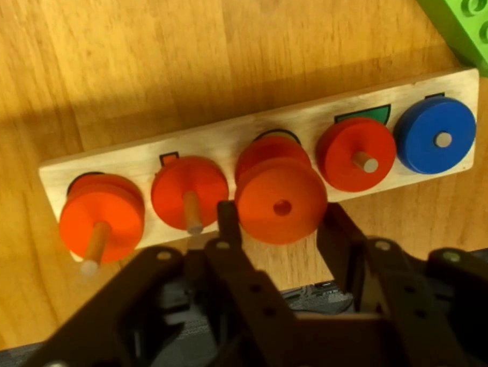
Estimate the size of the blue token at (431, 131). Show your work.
Actual span ≈ 3.6 cm
Edge pixels: (408, 108), (461, 161)
Apparent span = √((461 - 408)² + (161 - 108)²) = 75 px
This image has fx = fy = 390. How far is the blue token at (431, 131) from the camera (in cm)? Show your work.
Distance = focal length · actual span / apparent span = 390 · 3.6 / 75 = 18.7 cm
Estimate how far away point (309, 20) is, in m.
0.179
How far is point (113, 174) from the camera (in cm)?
17.9
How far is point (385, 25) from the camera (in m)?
0.183
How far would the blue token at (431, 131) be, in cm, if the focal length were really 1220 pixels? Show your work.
Distance = focal length · actual span / apparent span = 1220 · 3.6 / 75 = 58.6 cm
